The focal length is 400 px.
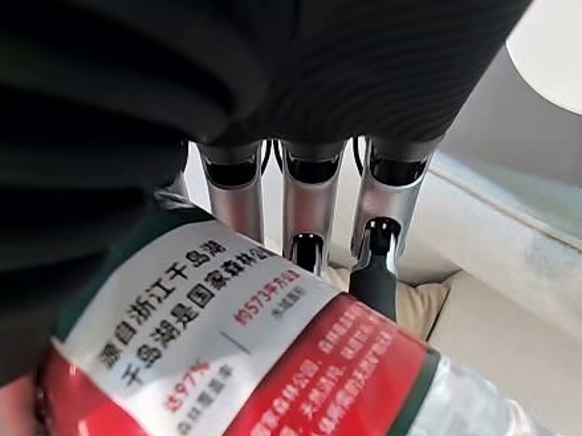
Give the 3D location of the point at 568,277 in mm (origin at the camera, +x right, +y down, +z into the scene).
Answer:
(210, 46, 307)

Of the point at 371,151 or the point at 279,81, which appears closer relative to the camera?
the point at 279,81

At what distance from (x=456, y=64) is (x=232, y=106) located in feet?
0.13

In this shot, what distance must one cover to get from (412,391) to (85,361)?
0.06m

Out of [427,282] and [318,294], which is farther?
[427,282]

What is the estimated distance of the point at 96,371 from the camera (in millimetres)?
65

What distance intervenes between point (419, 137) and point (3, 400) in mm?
101

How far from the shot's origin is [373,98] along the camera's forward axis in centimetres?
7.9

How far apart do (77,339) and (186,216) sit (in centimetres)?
3.3

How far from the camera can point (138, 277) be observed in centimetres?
7.5

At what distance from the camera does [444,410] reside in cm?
7.2

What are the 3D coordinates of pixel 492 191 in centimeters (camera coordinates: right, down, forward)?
(19.2, -2.4, 39.7)

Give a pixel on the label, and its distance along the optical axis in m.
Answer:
(245, 390), 0.065 m

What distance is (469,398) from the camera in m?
0.08

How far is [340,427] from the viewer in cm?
6.4

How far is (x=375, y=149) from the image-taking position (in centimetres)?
13.0

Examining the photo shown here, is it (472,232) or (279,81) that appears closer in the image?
(279,81)

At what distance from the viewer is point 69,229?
0.06 meters
